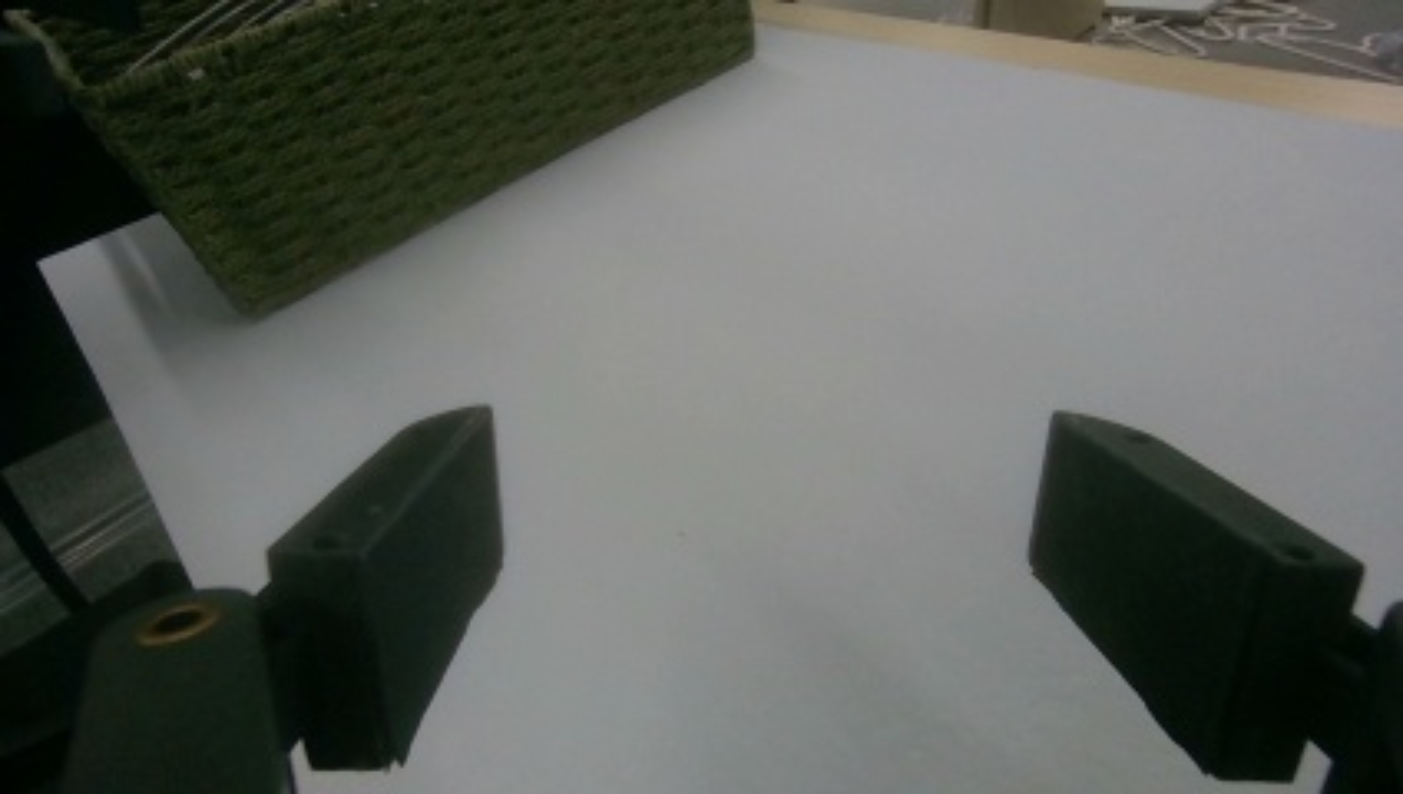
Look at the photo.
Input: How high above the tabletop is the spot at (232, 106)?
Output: Approximately 9.5 cm
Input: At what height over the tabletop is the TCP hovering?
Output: Approximately 11.0 cm
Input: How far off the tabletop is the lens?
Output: Approximately 19.5 cm
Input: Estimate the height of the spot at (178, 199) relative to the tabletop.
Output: Approximately 6.9 cm
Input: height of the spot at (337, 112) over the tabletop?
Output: Approximately 7.6 cm
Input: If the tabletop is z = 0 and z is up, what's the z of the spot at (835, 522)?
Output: Approximately 0.0 cm
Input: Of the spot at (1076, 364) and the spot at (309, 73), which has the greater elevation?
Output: The spot at (309, 73)
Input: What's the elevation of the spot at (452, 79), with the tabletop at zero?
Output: Approximately 6.7 cm
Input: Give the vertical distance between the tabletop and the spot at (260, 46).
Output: Approximately 11.3 cm
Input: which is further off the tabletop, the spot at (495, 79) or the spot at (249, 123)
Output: The spot at (249, 123)
